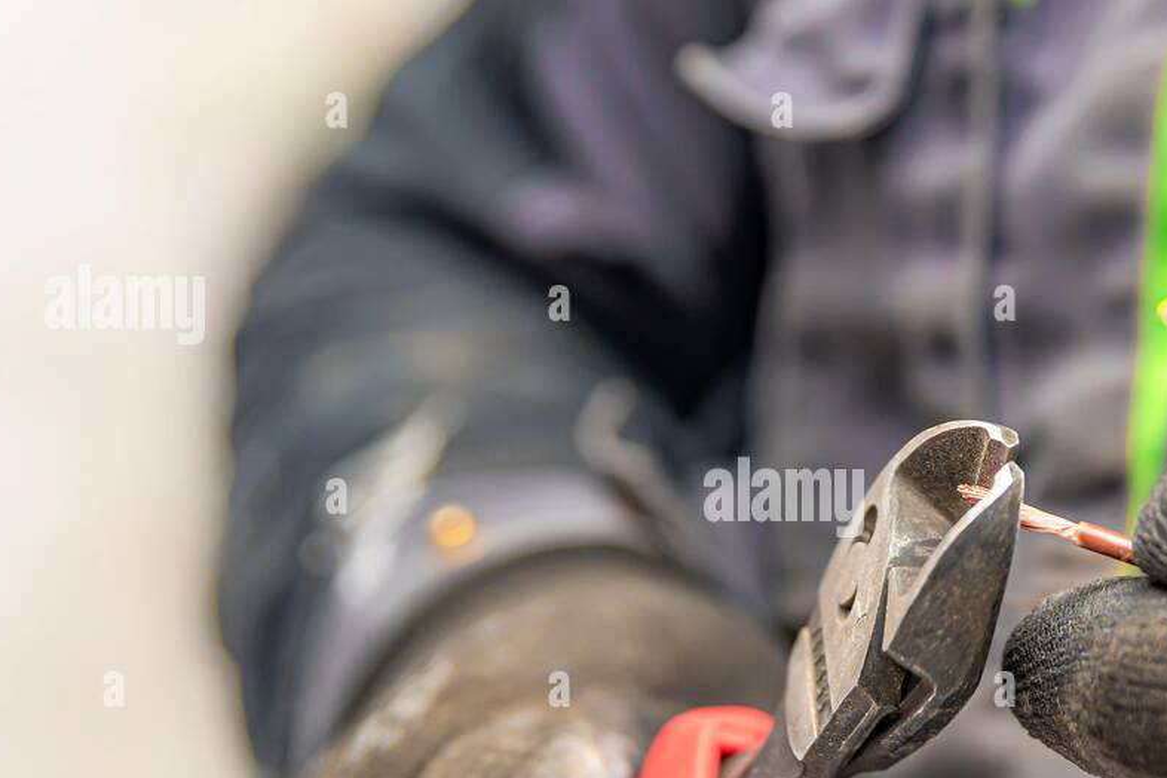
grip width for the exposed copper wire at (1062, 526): 0.1 in.
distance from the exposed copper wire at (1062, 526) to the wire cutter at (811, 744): 1.8 in.
